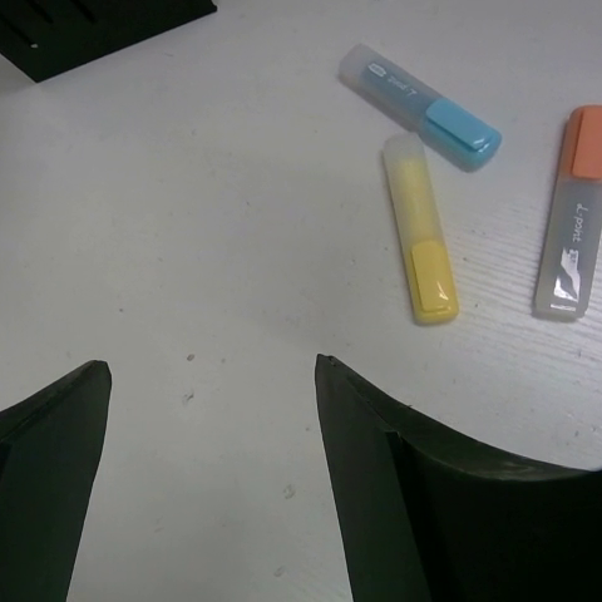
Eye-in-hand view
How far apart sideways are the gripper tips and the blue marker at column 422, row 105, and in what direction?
Right 12.4 cm.

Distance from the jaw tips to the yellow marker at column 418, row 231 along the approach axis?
13.5 cm.

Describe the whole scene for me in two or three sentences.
Three highlighter-style markers with blue, yellow and orange caps lie on a scuffed white surface. Two dark gripper fingers reach in from the bottom of the view, with nothing held between them. Part of a black object with slots shows in the top left corner.

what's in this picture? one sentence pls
A gripper's view of a white tabletop with three capped highlighters on it and part of a black slotted object in the corner.

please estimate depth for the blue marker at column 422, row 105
30.0 cm.

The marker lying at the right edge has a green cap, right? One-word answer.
Orange

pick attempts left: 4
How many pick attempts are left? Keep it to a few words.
4 attempts left

